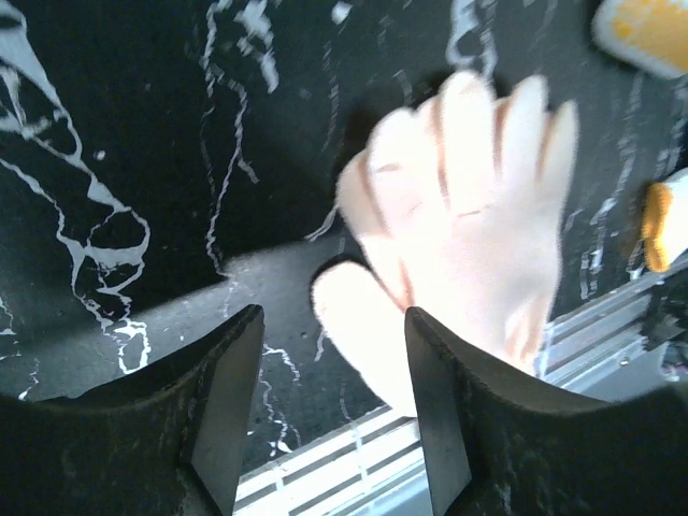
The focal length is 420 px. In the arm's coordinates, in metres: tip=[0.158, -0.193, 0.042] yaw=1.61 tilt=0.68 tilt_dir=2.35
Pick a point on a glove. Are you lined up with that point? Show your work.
Glove: at (453, 196)
Spot straight below the gripper: (292, 276)
Offset right in the picture ~ 0.069 m
Offset up in the picture ~ 0.028 m
Picture right, in the arm's axes = (cos(yaw), sin(yaw)) = (cos(1.61), sin(1.61)) = (-0.039, 0.999)
Picture up, in the arm's axes = (-sin(yaw), cos(yaw)) = (-0.999, -0.039)
Move = offset right * picture right + offset up * picture up = 0.069 * (-0.039, 0.999) + 0.028 * (-0.999, -0.039) = (-0.031, 0.068) m
New position = tip + move = (0.158, -0.193) + (-0.031, 0.068) = (0.127, -0.125) m
Length of the move = sqrt((-0.031)**2 + 0.068**2) = 0.075 m
Lined up (within 0.02 m)? 0.075 >= 0.02, so no
